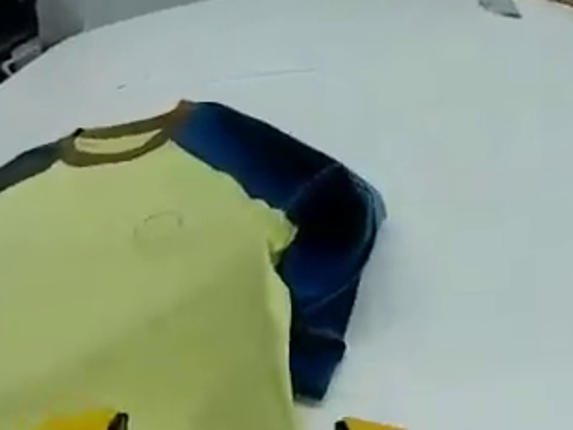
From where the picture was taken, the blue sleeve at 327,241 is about 6.1 inches away.
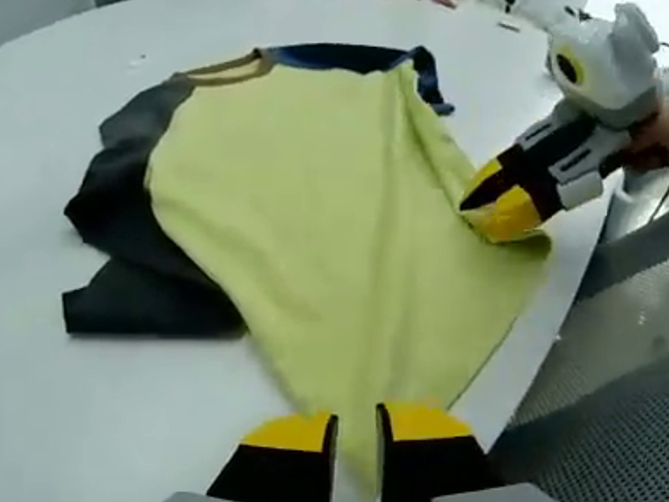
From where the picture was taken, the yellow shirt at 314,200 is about 10.4 inches away.
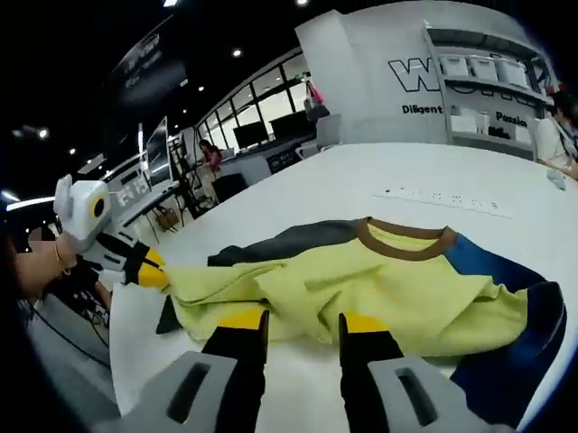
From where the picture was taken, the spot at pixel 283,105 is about 130.1 inches away.
